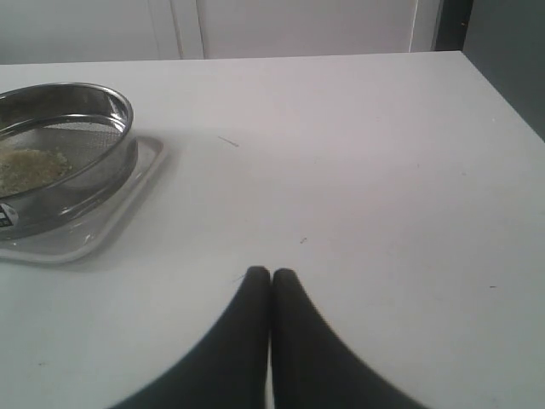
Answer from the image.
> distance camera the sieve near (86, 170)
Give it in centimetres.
35
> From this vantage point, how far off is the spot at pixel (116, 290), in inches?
13
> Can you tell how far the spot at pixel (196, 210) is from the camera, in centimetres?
39
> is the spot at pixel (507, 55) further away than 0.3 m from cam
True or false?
true
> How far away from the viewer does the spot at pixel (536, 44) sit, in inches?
19
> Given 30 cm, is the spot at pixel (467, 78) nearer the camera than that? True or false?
false
